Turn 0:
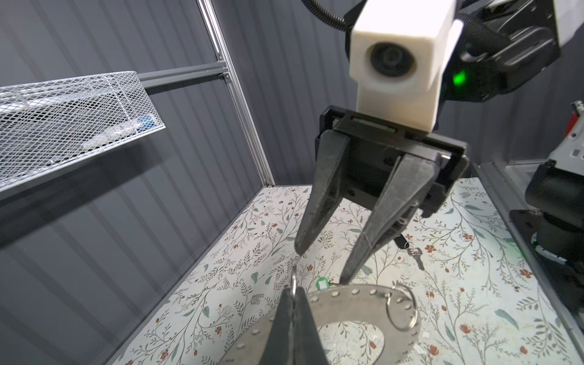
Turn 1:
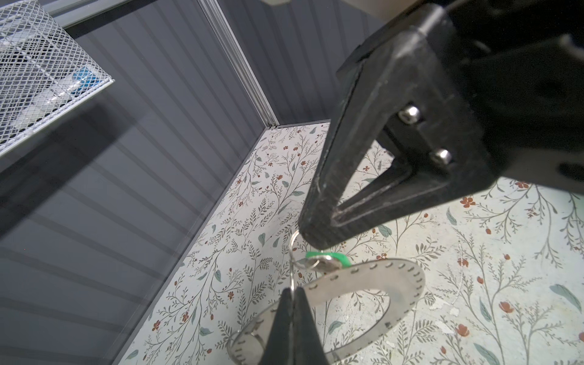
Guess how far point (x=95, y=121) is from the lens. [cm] 40.3 cm
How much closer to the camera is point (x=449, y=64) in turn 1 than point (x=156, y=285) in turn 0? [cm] 46.1 cm
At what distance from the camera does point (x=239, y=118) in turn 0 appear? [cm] 81.4 cm
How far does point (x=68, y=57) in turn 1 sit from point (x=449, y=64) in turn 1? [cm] 45.5 cm
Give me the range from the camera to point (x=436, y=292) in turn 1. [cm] 27.8 cm
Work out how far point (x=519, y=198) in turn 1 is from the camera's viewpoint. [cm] 30.6 cm
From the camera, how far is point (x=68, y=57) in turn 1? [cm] 29.3 cm
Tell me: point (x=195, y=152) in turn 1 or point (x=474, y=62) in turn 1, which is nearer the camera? point (x=474, y=62) in turn 1
